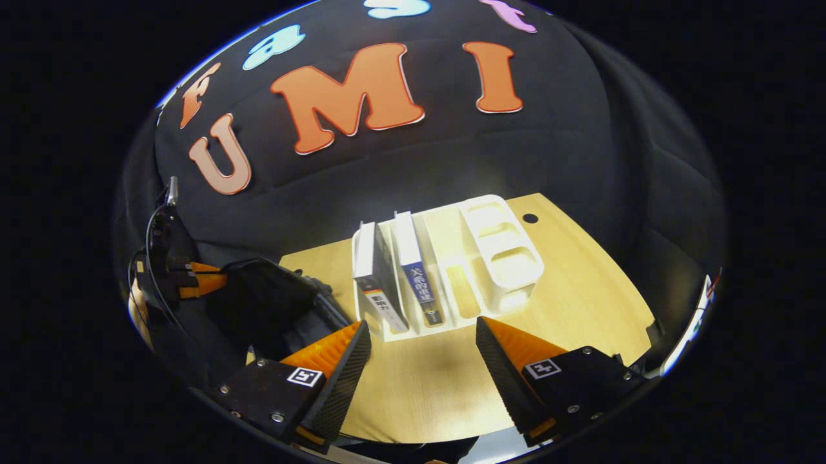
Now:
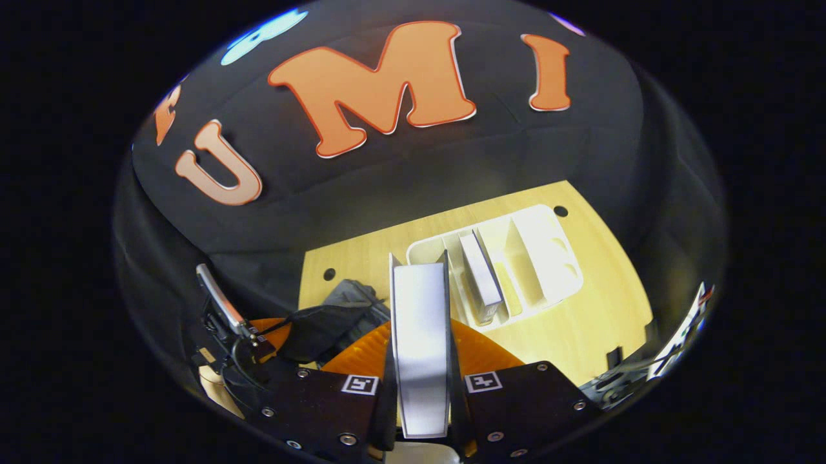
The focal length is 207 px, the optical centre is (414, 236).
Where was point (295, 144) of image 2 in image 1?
[282, 141]
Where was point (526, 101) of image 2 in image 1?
[473, 104]
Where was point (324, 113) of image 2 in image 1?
[304, 117]
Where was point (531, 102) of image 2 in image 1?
[478, 104]
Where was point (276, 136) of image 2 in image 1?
[269, 134]
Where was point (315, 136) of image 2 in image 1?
[296, 136]
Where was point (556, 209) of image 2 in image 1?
[525, 215]
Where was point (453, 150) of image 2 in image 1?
[411, 153]
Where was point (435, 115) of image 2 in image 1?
[388, 119]
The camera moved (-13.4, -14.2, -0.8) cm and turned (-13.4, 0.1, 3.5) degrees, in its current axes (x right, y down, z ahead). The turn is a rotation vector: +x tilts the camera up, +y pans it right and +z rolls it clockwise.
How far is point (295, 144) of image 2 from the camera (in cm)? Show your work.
Match in image 1: (282, 141)
Lens distortion: too large to triangulate
Depth: about 37.3 cm
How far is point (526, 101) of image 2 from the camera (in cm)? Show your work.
Match in image 1: (473, 104)
Lens distortion: too large to triangulate
Depth: about 34.5 cm
